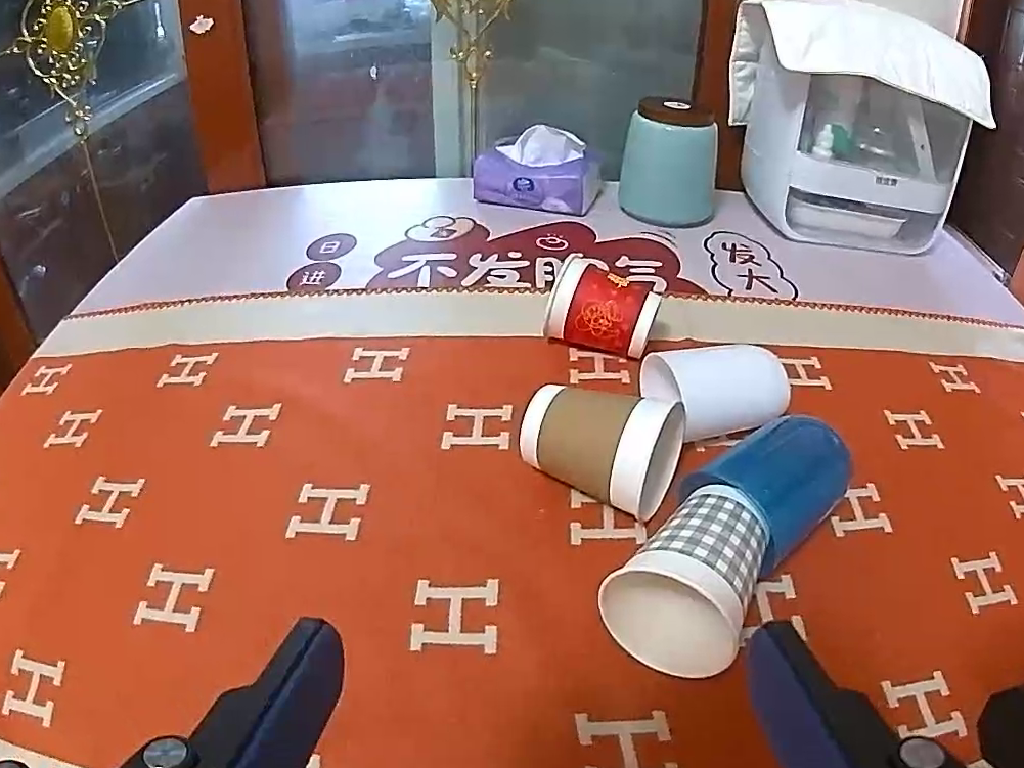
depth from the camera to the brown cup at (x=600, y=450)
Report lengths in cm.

35.5

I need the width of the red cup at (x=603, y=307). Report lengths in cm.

7.9

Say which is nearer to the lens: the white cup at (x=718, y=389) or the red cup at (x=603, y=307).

white cup

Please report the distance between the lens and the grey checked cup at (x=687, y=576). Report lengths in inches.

10.8

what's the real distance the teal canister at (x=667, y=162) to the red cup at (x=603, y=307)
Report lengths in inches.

11.3

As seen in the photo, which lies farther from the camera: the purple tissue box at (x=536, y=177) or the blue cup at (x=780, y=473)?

purple tissue box

